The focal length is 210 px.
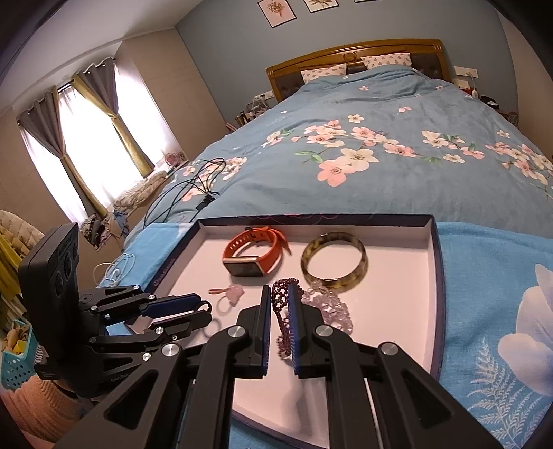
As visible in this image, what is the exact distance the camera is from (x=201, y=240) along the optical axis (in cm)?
30.4

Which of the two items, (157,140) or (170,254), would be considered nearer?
(170,254)

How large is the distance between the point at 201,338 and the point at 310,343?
0.494 ft

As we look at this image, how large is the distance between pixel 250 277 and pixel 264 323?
5.33 inches

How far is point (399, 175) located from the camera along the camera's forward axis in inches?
13.65

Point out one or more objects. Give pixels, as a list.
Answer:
- dark red beaded bracelet [282,311]

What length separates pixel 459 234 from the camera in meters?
0.144

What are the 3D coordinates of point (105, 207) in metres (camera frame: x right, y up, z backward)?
(-1.892, 0.346, -1.744)

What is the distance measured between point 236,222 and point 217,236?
4.8 centimetres

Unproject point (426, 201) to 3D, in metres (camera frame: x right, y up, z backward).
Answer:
(0.243, 0.061, -0.280)

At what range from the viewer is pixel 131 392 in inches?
1.67

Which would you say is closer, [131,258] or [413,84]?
[131,258]

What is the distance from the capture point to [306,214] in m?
0.212

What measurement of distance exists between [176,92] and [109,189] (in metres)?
1.368

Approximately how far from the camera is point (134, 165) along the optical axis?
1997 mm

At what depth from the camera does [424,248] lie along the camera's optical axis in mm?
160

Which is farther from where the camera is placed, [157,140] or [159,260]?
[157,140]

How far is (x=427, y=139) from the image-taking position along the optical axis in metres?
0.470
